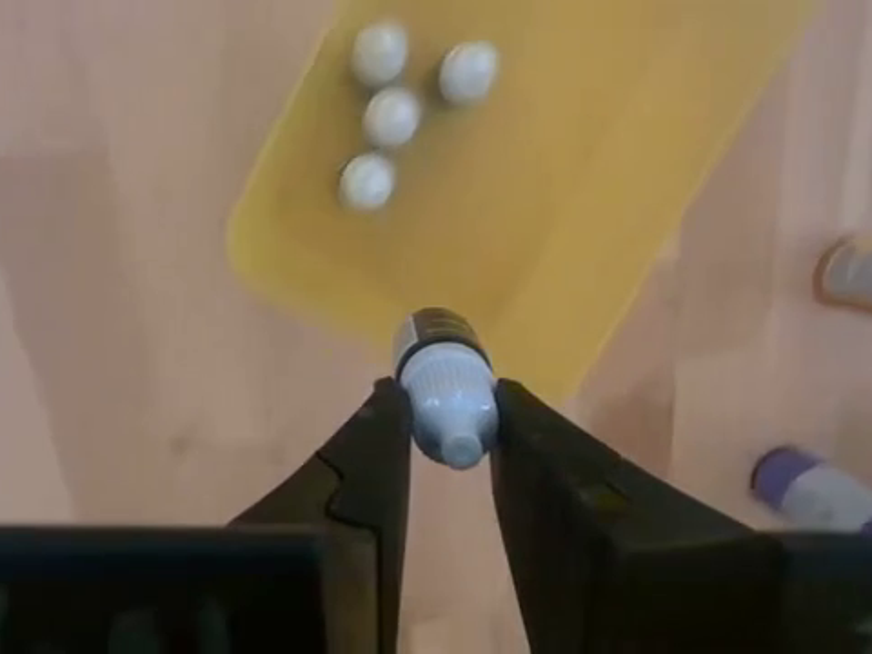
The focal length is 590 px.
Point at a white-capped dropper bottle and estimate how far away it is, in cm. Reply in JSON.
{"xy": [445, 375], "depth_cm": 10.0}
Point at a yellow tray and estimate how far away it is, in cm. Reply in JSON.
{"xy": [554, 173], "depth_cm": 24.3}
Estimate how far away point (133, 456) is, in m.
0.246
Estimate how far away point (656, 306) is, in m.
0.268
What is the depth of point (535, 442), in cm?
8.0
